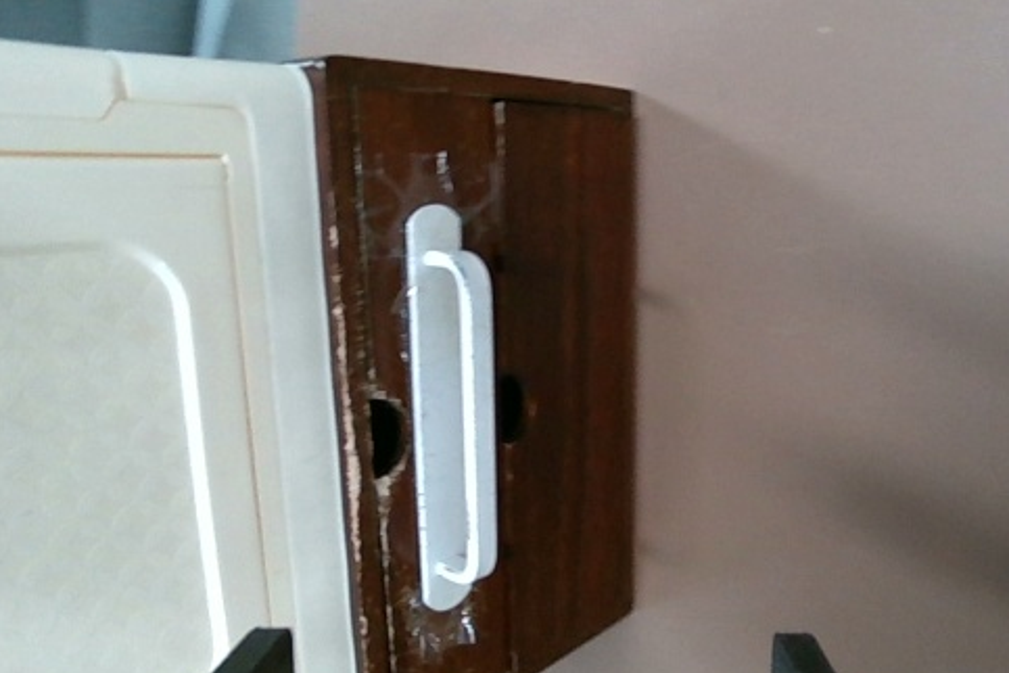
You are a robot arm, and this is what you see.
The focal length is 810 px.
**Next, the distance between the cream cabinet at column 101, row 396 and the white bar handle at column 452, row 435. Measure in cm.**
15.8 centimeters.

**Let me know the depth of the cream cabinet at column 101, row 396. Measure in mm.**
303 millimeters.

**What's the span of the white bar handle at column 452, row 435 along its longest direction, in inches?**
8.2 inches.

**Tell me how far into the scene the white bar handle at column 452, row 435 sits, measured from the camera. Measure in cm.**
40.9 centimeters.

